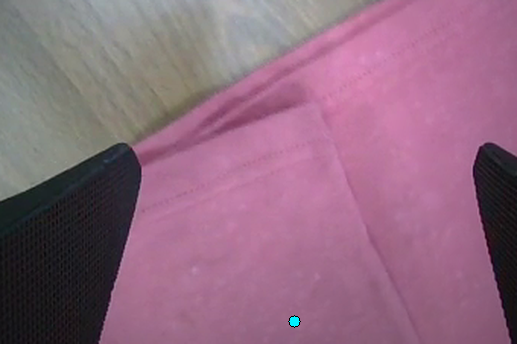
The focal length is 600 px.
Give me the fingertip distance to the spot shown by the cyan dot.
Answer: 105 millimetres
